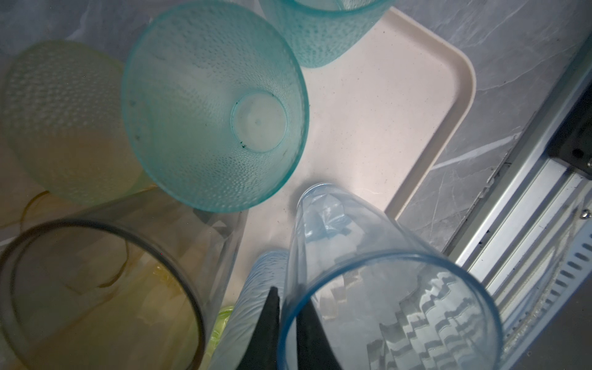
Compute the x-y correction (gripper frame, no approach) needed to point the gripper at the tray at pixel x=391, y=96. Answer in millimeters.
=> Right: 96 mm, up: 67 mm.
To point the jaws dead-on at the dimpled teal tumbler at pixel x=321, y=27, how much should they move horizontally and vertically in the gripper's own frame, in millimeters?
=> Right: 15 mm, up: 102 mm.
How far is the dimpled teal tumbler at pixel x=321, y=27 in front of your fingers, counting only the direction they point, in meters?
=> About 0.043 m.
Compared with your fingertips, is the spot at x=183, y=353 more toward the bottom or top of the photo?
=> Bottom.
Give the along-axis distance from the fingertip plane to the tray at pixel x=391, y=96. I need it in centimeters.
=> About 13.7 cm.
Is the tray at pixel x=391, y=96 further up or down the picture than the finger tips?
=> Up.
